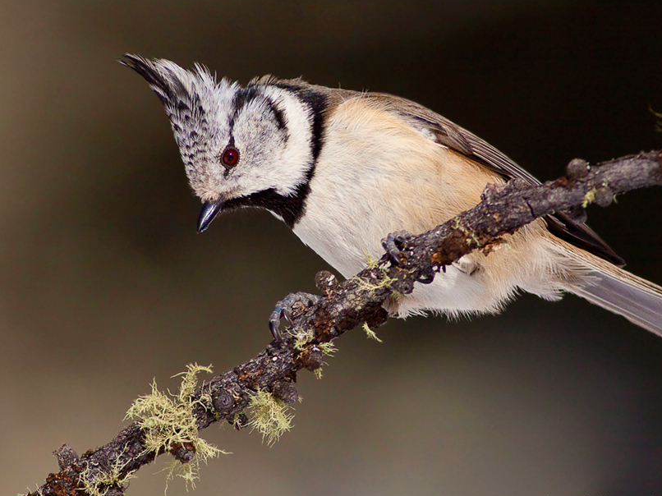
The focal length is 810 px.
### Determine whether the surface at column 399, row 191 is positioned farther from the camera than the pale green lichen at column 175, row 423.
Yep

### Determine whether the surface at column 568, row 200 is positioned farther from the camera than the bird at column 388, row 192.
Nope

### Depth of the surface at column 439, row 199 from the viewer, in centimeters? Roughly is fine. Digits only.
15

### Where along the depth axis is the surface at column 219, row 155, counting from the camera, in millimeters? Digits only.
151

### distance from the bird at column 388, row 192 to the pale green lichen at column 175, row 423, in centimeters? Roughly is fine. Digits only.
6

